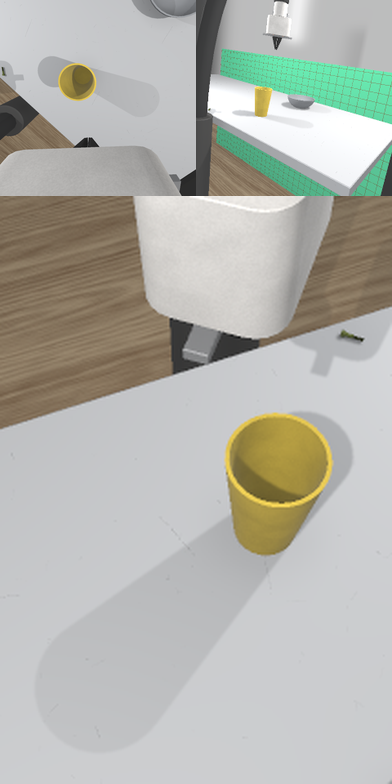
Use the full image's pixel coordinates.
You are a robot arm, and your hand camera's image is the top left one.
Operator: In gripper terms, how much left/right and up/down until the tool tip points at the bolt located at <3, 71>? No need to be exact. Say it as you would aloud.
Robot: left by nine inches and up by one inch
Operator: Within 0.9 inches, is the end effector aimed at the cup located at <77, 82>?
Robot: no
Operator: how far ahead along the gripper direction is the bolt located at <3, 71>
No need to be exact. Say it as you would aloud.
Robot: ten inches
